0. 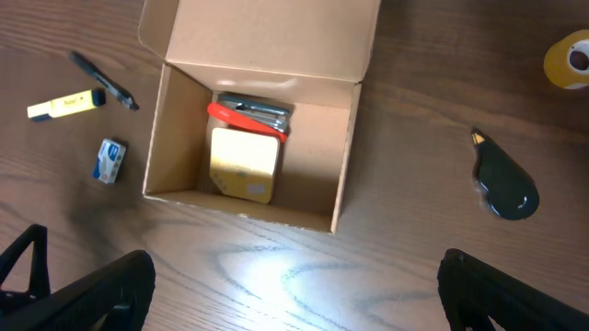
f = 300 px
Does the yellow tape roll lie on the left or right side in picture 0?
Right.
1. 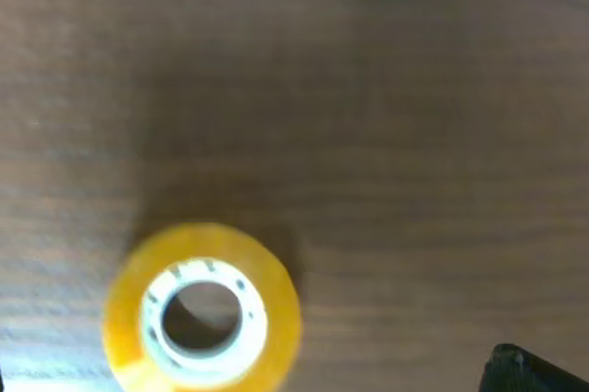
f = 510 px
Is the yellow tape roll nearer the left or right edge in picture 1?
Left.
